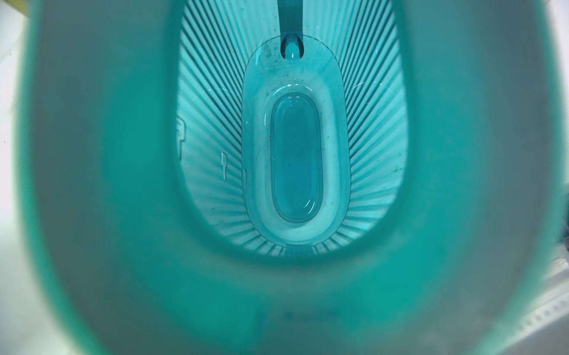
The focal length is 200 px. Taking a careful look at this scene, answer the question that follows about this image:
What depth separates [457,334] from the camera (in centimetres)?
4.8

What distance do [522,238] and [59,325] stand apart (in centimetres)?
11.4

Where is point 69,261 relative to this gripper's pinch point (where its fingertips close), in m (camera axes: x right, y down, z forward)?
(-0.056, -0.031, -0.046)

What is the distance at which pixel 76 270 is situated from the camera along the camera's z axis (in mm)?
50

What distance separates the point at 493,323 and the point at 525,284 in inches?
0.47

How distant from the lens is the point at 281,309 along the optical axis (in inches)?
2.36

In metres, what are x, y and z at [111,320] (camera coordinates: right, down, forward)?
(-0.044, 0.033, 0.049)

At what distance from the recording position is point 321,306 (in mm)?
59

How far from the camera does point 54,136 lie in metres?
0.05

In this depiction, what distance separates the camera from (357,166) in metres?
0.13

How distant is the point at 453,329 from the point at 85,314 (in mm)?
89

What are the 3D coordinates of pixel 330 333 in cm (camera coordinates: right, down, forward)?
(1.0, 3.9, 5.2)

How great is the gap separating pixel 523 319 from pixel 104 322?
10.4 centimetres

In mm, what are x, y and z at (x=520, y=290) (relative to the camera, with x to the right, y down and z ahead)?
(55, 25, 47)

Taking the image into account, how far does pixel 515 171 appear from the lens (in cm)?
5.6

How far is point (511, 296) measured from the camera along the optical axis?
0.155 feet

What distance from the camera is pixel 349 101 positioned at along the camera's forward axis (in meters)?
0.14
